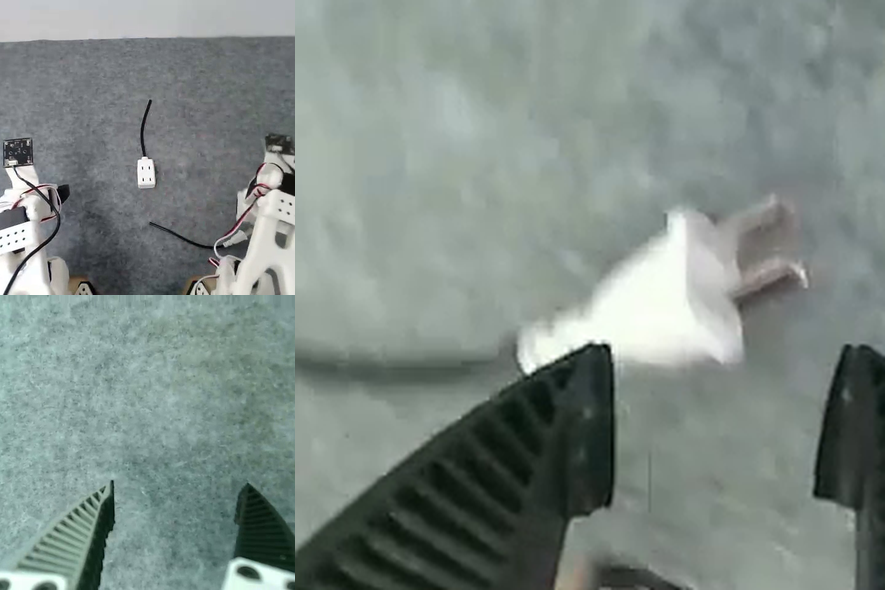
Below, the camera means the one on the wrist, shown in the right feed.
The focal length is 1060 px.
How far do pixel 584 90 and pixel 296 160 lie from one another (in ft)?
0.16

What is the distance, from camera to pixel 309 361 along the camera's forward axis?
0.637 feet

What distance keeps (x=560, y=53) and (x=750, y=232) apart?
0.04m

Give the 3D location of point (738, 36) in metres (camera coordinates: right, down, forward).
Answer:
(0.023, -0.040, 0.159)

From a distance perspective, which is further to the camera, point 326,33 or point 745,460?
point 745,460

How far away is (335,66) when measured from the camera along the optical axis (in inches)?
6.60

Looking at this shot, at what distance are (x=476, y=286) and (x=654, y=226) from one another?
3.2cm

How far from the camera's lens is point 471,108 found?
0.553 ft

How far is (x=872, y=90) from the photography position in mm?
161

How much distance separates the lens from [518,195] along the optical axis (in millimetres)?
175

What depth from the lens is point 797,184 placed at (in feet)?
0.56

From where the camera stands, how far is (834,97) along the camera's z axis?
0.16 metres

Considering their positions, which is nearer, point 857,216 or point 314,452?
point 857,216

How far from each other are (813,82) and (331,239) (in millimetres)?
84

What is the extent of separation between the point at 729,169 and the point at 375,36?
0.194ft

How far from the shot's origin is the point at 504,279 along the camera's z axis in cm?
18.2

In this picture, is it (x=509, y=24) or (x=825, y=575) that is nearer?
(x=509, y=24)

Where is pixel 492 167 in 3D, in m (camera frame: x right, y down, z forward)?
(-0.016, -0.021, 0.173)

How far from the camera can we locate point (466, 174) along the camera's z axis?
0.570ft

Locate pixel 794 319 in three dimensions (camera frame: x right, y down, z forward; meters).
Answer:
(0.035, 0.004, 0.180)

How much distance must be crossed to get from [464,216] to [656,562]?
79 mm
